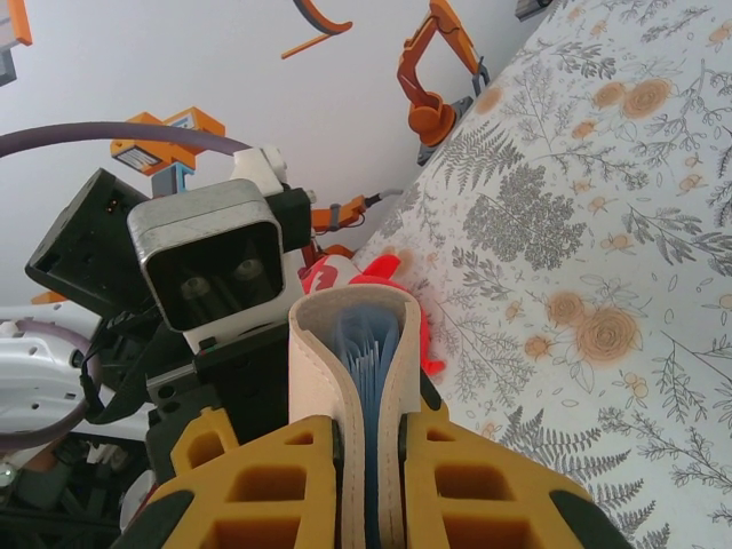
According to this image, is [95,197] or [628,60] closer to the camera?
[95,197]

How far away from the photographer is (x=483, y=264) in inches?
18.34

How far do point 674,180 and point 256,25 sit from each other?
0.495 m

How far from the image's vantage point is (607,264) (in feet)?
1.176

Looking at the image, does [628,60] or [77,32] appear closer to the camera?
[628,60]

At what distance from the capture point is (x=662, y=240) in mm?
332

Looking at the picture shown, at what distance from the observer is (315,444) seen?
77 mm

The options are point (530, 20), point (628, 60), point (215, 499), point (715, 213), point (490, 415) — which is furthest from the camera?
point (530, 20)

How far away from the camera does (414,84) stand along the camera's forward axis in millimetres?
652

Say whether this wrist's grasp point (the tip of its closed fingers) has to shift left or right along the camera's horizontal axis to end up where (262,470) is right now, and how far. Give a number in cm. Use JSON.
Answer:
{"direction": "left", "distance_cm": 1.7}

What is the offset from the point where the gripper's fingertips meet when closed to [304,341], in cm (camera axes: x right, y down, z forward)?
(-1.4, -1.9, 0.6)

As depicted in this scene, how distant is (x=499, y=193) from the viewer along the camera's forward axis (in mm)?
494

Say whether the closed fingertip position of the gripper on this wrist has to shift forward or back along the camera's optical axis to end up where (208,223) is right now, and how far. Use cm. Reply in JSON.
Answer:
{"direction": "forward", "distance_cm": 3.9}

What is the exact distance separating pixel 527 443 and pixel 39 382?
359 mm

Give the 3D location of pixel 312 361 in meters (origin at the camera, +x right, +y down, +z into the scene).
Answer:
(-0.012, 0.019, 0.098)

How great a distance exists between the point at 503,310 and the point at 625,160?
6.54 inches

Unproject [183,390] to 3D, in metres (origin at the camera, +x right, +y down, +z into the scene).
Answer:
(-0.070, 0.045, 0.172)

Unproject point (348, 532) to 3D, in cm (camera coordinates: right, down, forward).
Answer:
(-0.3, 3.9, 6.7)

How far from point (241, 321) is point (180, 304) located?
0.035m

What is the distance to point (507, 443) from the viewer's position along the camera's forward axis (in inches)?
14.14

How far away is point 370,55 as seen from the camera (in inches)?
24.23

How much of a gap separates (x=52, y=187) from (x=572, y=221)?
634mm

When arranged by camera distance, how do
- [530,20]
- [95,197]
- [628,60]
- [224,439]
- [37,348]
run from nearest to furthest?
[224,439]
[95,197]
[37,348]
[628,60]
[530,20]

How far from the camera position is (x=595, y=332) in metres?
0.342

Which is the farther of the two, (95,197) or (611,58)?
(611,58)

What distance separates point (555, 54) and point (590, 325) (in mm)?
344

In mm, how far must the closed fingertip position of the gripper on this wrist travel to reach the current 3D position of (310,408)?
17
